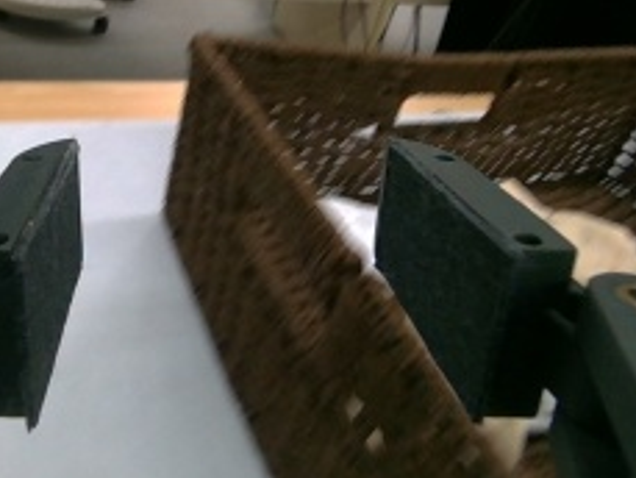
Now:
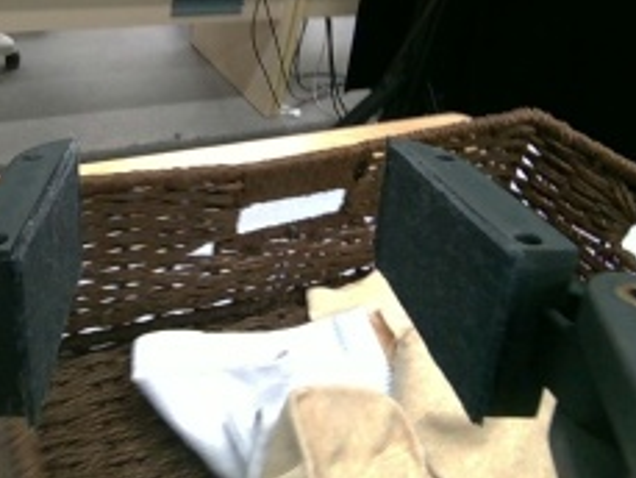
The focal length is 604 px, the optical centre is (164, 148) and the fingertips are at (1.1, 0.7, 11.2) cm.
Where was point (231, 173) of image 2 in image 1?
[404, 61]
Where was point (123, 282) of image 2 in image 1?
[302, 148]
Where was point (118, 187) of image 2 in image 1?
[314, 56]
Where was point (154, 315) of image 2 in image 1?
[314, 188]
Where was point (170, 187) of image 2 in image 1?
[353, 65]
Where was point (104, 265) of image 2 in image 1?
[287, 128]
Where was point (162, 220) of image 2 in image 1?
[340, 95]
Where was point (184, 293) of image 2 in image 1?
[345, 170]
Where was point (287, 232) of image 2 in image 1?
[439, 129]
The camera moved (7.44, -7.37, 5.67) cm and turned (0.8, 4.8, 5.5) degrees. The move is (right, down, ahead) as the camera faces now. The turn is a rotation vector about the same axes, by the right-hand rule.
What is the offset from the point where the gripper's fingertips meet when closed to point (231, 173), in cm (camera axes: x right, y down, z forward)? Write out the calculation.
Match in image 1: (404, 61)
Lens distortion: small
With the camera's turn undone = (404, 61) rotated by (-0.8, -4.8, -5.5) degrees = (338, 52)
Shift in y = 52 − 173 = -121 px
Pixels from centre = 52 − 148 = -96 px
Depth = (focal length × move down − pixels from centre × move ahead) ÷ shift = (604 × (-7.37) − (-96) × 5.67) ÷ (-121) = (-4451.48 − (-544.32)) ÷ (-121) = -3907.16 ÷ (-121) = 32.3 cm
Right of the camera = (x − centre x) × depth ÷ focal length = (231 − 164) × 32.3 ÷ 604 = 3.6 cm
Down from the camera = (y − centre y) × depth ÷ focal length = (173 − 148) × 32.3 ÷ 604 = 1.3 cm
Offset = (right, down, depth) − fingertips = (3.6, 1.3, 32.3) − (1.1, 0.7, 11.2) = (2.5, 0.6, 21.1) cm
Between the fingers? no
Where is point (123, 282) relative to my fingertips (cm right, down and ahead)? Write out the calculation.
Match in image 1: (302, 148)
Lens distortion: small
With the camera's turn undone = (302, 148) rotated by (-0.8, -4.8, -5.5) degrees = (249, 146)
Shift in y = 146 − 282 = -136 px
Pixels from centre = 146 − 148 = -2 px
Depth = (focal length × move down − pixels from centre × move ahead) ÷ shift = (604 × (-7.37) − (-2) × 5.67) ÷ (-136) = (-4451.48 − (-11.34)) ÷ (-136) = -4440.14 ÷ (-136) = 32.6 cm
Right of the camera = (x − centre x) × depth ÷ focal length = (123 − 164) × 32.6 ÷ 604 = -2.2 cm
Down from the camera = (y − centre y) × depth ÷ focal length = (282 − 148) × 32.6 ÷ 604 = 7.2 cm
Offset = (right, down, depth) − fingertips = (-2.2, 7.2, 32.6) − (1.1, 0.7, 11.2) = (-3.3, 6.5, 21.4) cm
Between the fingers? no
